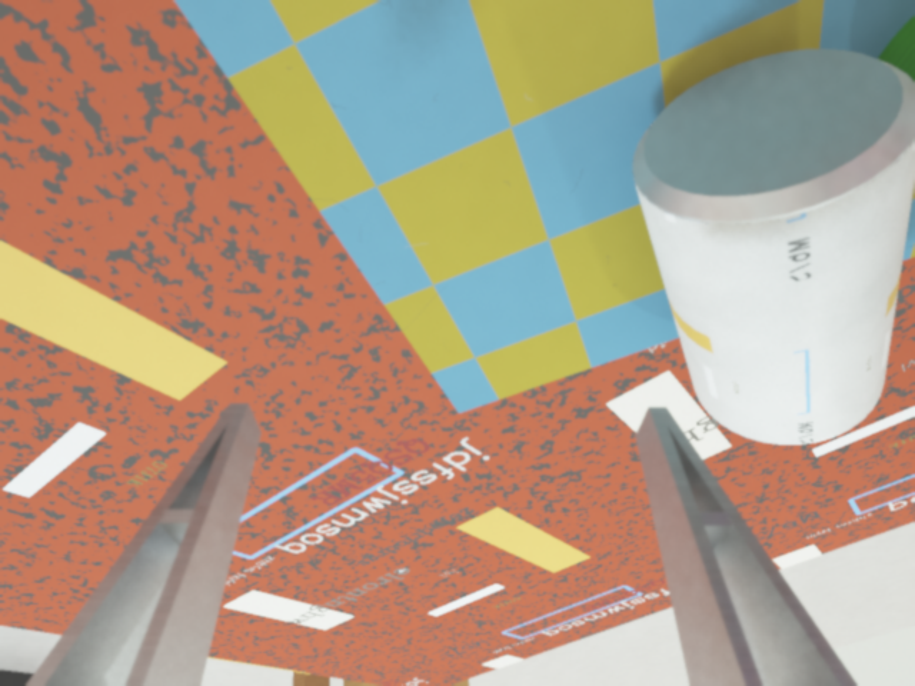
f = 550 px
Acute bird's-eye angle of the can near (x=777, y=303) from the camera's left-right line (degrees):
63°
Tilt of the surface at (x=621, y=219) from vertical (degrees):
90°
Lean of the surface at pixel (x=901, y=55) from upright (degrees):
0°
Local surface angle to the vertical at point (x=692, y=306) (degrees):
24°
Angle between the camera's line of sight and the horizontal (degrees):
44°
